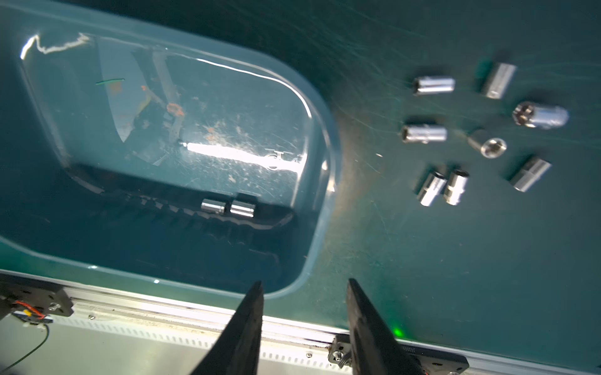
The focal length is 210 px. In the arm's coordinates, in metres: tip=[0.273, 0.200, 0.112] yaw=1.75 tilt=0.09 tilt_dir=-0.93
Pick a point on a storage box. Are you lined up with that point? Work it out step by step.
Storage box: pixel (244, 106)
Going straight down, the gripper lands at: (313, 235)
Gap right in the picture ~ -0.056 m
Gap up in the picture ~ 0.059 m
Picture right, in the arm's axes = (cos(yaw), sin(yaw)) = (cos(1.75), sin(1.75)) = (-0.178, 0.984)
Picture up, in the arm's axes = (-sin(yaw), cos(yaw)) = (-0.984, -0.178)
Move = gap right * picture right + gap up * picture up = -0.056 * (-0.178, 0.984) + 0.059 * (-0.984, -0.178) = (-0.048, -0.066) m
Goal = tip + move = (0.273, 0.200) + (-0.048, -0.066) = (0.225, 0.134) m
Length of the move = sqrt((-0.048)**2 + (-0.066)**2) = 0.082 m
Lined up (within 0.02 m)? 0.082 >= 0.02, so no
